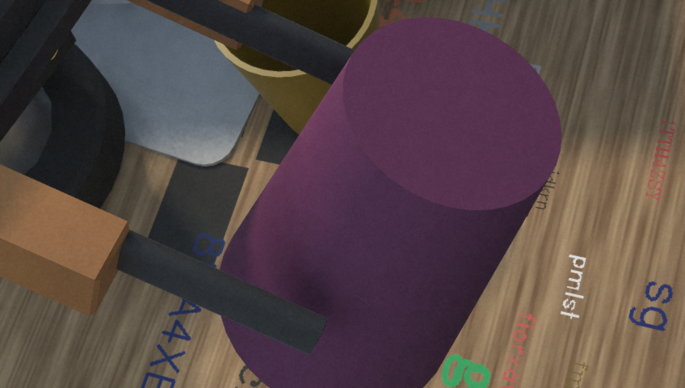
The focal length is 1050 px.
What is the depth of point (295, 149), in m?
0.247
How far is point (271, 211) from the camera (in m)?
0.255
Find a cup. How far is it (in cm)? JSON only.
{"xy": [397, 204], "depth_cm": 21.4}
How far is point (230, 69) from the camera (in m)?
0.602
